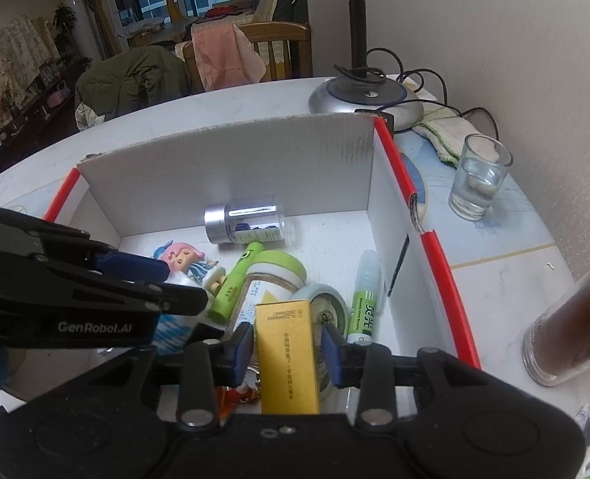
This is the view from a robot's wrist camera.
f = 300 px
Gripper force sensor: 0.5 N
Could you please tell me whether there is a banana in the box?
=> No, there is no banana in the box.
In terms of depth, which comes first from the camera: the green label located at (366, 295) or the round white table located at (234, 103)? Answer in JSON.
=> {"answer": "green label"}
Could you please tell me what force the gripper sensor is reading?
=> 0.5 N
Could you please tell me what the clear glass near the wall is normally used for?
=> Drinking from
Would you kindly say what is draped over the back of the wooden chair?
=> A pink cloth
